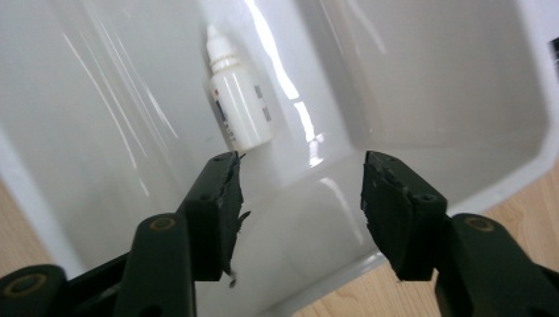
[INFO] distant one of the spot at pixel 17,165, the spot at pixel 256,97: the spot at pixel 256,97
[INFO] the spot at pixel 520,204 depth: 26 centimetres
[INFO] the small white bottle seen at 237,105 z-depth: 18 centimetres
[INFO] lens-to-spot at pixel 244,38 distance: 21 centimetres
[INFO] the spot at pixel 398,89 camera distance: 19 centimetres
